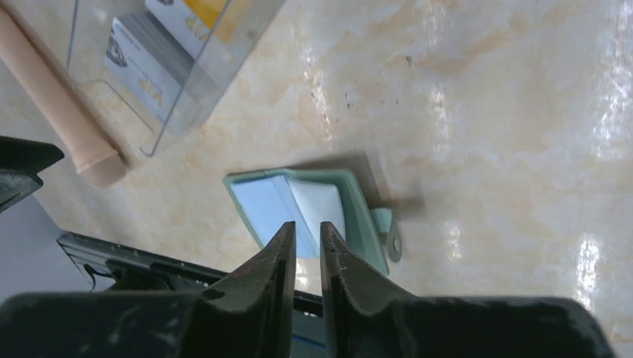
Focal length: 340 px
Q: How far is the spot at pixel (58, 95) from me, looking through this camera?
A: 38.5 cm
Q: Tell me the distance from the viewpoint to the spot at pixel (484, 80).
A: 18.8 cm
Q: Out of the spot at pixel (329, 239) and the spot at pixel (19, 224), which one is the farther away?
A: the spot at pixel (19, 224)
